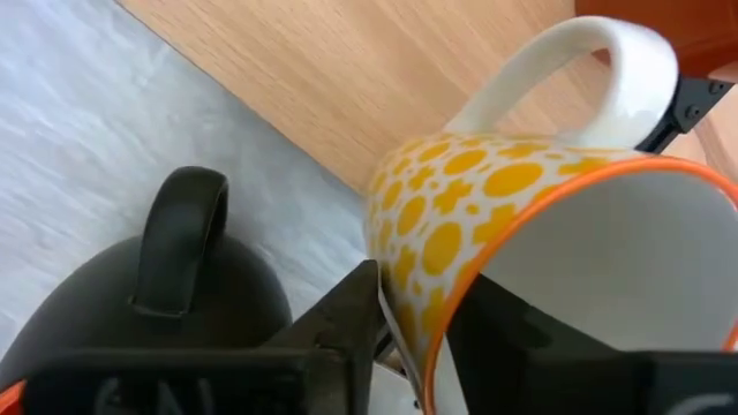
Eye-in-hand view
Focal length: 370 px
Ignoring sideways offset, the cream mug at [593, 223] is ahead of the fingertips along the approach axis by 14 mm.
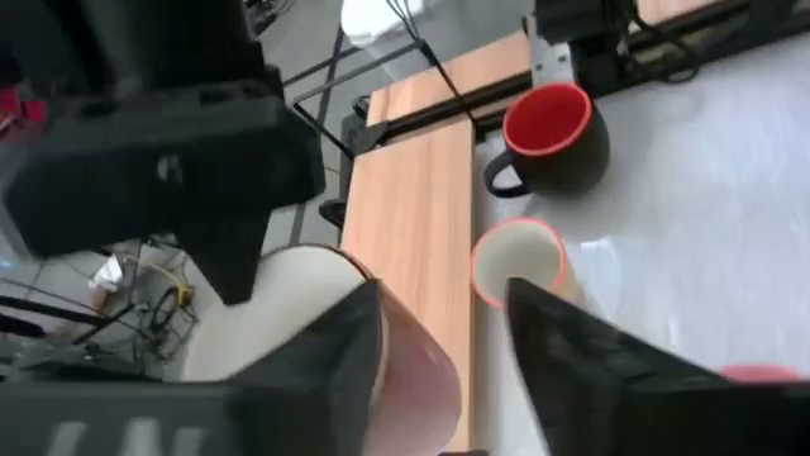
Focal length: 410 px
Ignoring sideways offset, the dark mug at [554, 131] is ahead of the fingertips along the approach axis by 347 mm.
